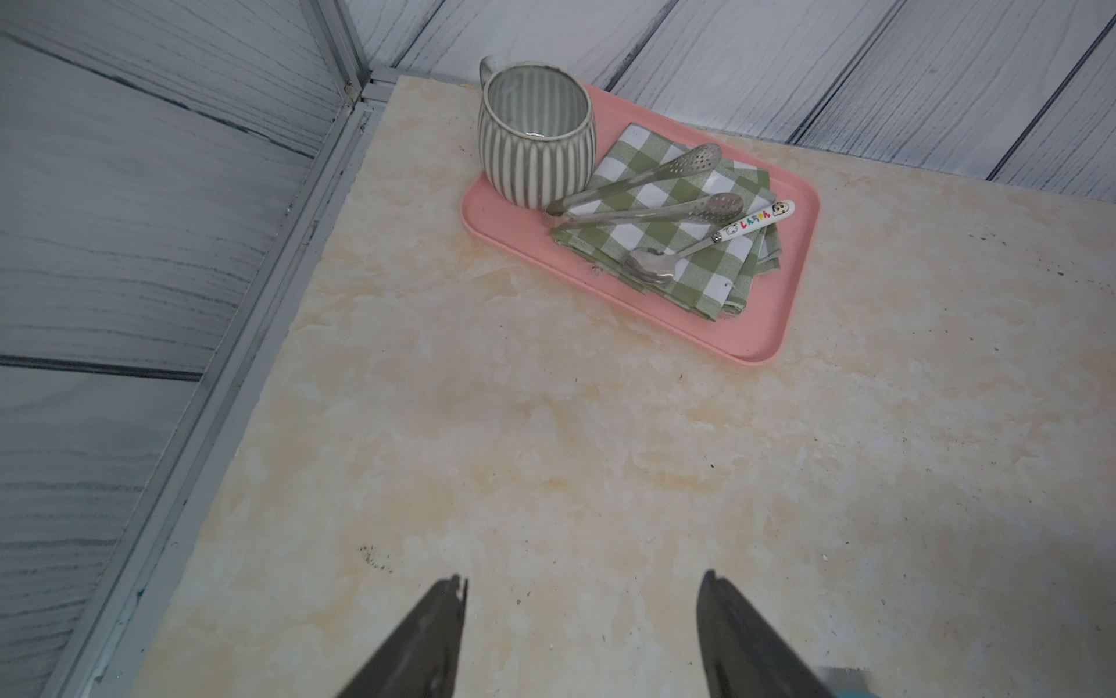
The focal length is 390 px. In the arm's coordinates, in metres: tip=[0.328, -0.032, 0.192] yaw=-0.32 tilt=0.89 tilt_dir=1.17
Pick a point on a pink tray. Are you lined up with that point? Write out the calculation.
Pink tray: at (785, 302)
Where the gripper would land if lowered vertically: (542, 566)
Error right in the picture ≈ 0.211 m
Error up in the picture ≈ 0.199 m
Picture right, in the arm's axes = (cos(yaw), sin(yaw)) = (cos(-0.32), sin(-0.32)) = (0.949, -0.315)
Picture up, in the arm's axes = (-sin(yaw), cos(yaw)) = (0.315, 0.949)
Move = error right · picture right + error up · picture up = 0.211 · (0.949, -0.315) + 0.199 · (0.315, 0.949) = (0.263, 0.122) m
Goal = tip + move = (0.328, -0.032) + (0.263, 0.122) = (0.591, 0.090) m
Length of the move = √(0.263² + 0.122²) = 0.290 m
Lined up (within 0.02 m)? 0.290 ≥ 0.02, so no
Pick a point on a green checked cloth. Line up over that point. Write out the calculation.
Green checked cloth: at (707, 284)
Where the gripper would land if lowered vertically: (542, 566)
Error right in the picture ≈ 0.136 m
Error up in the picture ≈ 0.203 m
Picture right, in the arm's axes = (cos(yaw), sin(yaw)) = (cos(-0.32), sin(-0.32)) = (0.949, -0.315)
Picture up, in the arm's axes = (-sin(yaw), cos(yaw)) = (0.315, 0.949)
Move = error right · picture right + error up · picture up = 0.136 · (0.949, -0.315) + 0.203 · (0.315, 0.949) = (0.193, 0.150) m
Goal = tip + move = (0.328, -0.032) + (0.193, 0.150) = (0.521, 0.118) m
Length of the move = √(0.193² + 0.150²) = 0.244 m
Already lined up (within 0.02 m)? 0.244 ≥ 0.02, so no
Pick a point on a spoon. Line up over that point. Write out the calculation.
Spoon: at (712, 238)
Where the gripper would land if lowered vertically: (542, 566)
Error right in the picture ≈ 0.145 m
Error up in the picture ≈ 0.247 m
Picture right, in the arm's axes = (cos(yaw), sin(yaw)) = (cos(-0.32), sin(-0.32)) = (0.949, -0.315)
Picture up, in the arm's axes = (-sin(yaw), cos(yaw)) = (0.315, 0.949)
Move = error right · picture right + error up · picture up = 0.145 · (0.949, -0.315) + 0.247 · (0.315, 0.949) = (0.215, 0.189) m
Goal = tip + move = (0.328, -0.032) + (0.215, 0.189) = (0.543, 0.157) m
Length of the move = √(0.215² + 0.189²) = 0.286 m
Already lined up (within 0.02 m)? 0.286 ≥ 0.02, so no
